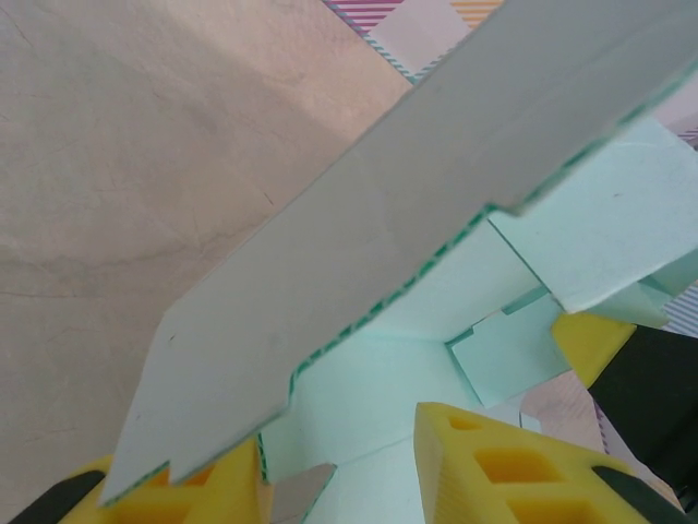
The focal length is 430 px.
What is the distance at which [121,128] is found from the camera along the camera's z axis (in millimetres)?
230

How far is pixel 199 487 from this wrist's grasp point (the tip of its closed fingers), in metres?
0.040

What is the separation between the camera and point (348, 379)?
14.8cm

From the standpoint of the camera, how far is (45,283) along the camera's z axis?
0.183 meters

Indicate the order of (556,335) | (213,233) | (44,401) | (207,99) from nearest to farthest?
(44,401)
(556,335)
(213,233)
(207,99)

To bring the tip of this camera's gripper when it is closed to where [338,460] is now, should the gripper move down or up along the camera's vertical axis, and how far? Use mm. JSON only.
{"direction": "down", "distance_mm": 24}

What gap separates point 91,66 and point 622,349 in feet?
0.981

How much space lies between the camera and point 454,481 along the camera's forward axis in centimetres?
6.3

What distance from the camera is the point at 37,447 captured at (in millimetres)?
164

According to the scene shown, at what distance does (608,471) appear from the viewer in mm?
62

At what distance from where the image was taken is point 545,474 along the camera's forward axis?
0.065 meters

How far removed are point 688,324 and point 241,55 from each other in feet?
2.327

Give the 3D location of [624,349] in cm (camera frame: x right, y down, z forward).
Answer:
(12.3, 3.8, 18.5)

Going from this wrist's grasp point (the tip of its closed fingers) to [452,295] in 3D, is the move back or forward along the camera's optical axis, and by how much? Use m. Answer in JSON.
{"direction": "forward", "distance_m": 0.099}

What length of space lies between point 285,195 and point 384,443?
0.649 feet

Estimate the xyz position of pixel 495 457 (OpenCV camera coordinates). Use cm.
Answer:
(2.5, 3.2, 7.1)

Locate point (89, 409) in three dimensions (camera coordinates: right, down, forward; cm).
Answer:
(-10.7, 6.2, 18.0)

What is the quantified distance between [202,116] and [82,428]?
0.190 meters

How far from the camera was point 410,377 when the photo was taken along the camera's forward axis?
0.609ft

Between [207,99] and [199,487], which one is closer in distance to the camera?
[199,487]

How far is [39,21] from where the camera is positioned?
0.711 feet

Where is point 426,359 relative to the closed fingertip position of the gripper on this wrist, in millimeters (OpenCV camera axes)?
(40, 11, 115)

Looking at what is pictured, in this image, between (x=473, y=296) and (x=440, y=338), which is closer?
(x=473, y=296)

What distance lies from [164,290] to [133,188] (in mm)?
57

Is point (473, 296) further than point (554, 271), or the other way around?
point (473, 296)

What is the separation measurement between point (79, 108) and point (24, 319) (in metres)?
0.111

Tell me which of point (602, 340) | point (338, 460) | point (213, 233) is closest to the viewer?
point (338, 460)
